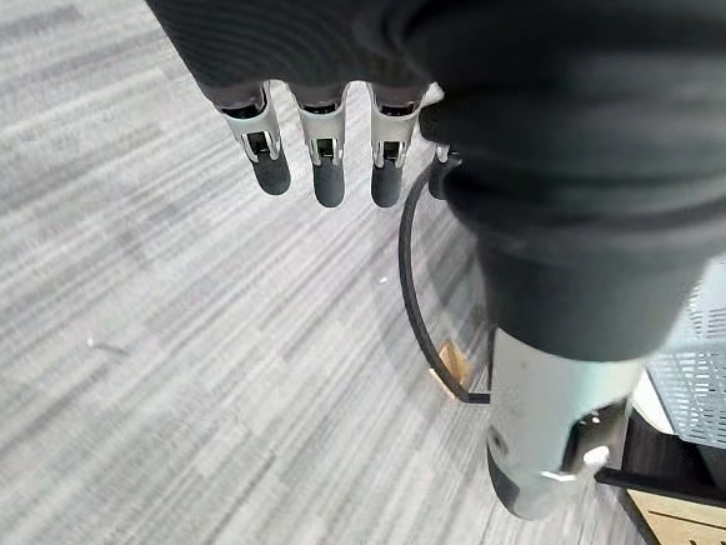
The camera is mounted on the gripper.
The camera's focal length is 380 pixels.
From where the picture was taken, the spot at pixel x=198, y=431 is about 505 millimetres away.
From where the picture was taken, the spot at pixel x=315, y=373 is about 624 millimetres away.
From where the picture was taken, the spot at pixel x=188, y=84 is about 604 millimetres away.
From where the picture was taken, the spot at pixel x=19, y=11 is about 488 millimetres away.
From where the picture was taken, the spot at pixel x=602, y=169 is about 53 millimetres away.
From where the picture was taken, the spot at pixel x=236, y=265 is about 588 millimetres away.
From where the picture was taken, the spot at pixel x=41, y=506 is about 400 millimetres away.
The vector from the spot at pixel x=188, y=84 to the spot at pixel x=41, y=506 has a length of 586 millimetres.
